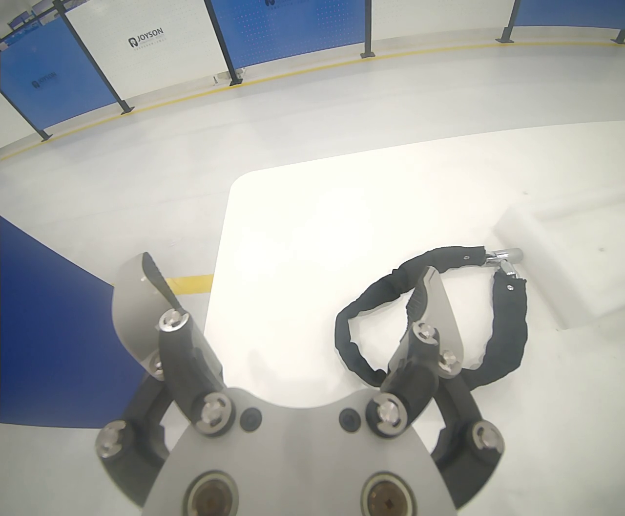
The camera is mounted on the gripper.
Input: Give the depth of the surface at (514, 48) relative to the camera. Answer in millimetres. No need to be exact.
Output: It's 2105 millimeters away.
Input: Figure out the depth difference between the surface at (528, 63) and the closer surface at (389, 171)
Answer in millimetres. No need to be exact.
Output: Looks like 1455 millimeters.
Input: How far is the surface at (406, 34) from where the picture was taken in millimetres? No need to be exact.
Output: Looks like 2319 millimeters.
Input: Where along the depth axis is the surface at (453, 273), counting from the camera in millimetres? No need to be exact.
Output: 314 millimeters or so.
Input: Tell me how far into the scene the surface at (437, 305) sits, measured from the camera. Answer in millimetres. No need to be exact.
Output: I'd estimate 100 millimeters.
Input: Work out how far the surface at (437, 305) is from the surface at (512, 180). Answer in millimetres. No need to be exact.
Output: Roughly 445 millimeters in a straight line.
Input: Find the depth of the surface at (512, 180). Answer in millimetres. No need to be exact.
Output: Roughly 384 millimeters.
